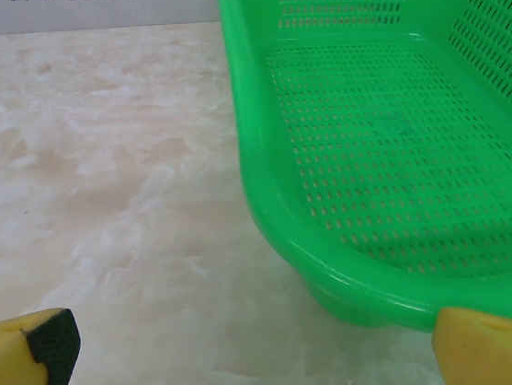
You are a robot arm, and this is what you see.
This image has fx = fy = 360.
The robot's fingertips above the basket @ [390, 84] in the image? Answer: no
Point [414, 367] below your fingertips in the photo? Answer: yes
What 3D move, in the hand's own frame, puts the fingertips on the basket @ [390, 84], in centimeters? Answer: right: 12.5, up: 1.6, forward: 27.1
